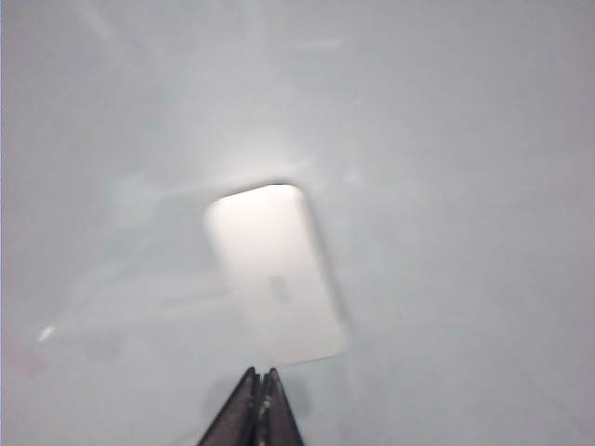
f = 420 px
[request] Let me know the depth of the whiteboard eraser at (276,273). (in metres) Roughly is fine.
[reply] Around 0.27 m
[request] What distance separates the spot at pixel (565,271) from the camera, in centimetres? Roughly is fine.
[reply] Around 29 cm
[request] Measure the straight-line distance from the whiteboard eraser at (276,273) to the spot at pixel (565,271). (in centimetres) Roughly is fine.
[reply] Around 20 cm
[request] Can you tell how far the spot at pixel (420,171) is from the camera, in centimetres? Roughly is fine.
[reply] Around 27 cm
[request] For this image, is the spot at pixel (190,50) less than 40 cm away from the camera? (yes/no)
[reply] Yes
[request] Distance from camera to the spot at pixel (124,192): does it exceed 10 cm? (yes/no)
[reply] Yes
